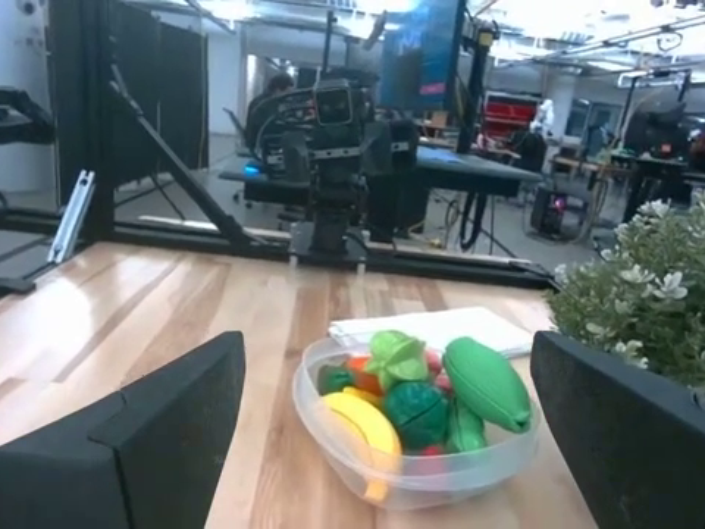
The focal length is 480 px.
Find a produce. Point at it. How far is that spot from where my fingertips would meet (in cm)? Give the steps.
Where the fingertips would meet: pixel (390, 351), depth ≈ 10.9 cm
Produce: pixel (425, 397), depth ≈ 34.8 cm
Forward = object depth - fingertip depth = 34.8 - 10.9 = 23.9 cm
Right of the fingertips ≈ 4.8 cm
Down from the fingertips ≈ 7.4 cm
Total distance = sqrt(forward^2 + right^2 + down^2) = sqrt(23.9^2 + 4.8^2 + 7.4^2) = 25.5 cm
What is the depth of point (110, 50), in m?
0.658
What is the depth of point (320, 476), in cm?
33.3
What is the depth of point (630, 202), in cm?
425.4
